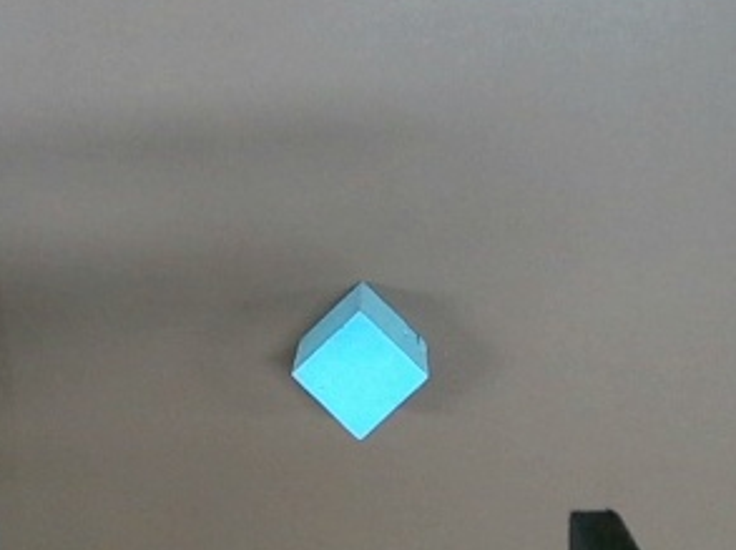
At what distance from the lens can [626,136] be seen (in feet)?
1.972

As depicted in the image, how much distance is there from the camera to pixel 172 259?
0.635 metres

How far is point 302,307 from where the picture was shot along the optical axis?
2.099 ft

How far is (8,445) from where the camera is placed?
67.6 cm

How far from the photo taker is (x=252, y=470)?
0.673m

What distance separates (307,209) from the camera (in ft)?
2.039

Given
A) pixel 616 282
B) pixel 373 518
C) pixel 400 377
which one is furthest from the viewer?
pixel 373 518

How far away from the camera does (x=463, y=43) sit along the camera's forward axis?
0.589 meters

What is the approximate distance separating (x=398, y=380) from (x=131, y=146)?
0.223 meters

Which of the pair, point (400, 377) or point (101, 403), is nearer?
point (400, 377)

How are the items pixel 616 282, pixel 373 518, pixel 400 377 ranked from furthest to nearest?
pixel 373 518, pixel 616 282, pixel 400 377

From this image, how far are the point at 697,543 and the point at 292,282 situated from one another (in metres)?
0.322

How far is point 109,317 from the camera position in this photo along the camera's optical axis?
647mm

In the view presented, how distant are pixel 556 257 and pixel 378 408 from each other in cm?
14.9

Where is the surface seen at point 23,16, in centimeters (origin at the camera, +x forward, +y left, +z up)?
(59.4, 21.7, 16.3)

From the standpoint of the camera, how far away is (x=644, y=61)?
0.588 meters

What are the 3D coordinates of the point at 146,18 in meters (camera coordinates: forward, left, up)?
(0.592, 0.138, 0.160)

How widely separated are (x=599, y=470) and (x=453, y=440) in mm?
98

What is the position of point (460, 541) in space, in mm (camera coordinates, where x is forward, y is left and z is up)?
(680, -62, -178)

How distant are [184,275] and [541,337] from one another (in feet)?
0.771

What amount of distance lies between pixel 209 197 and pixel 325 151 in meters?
0.080

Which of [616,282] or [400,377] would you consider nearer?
[400,377]
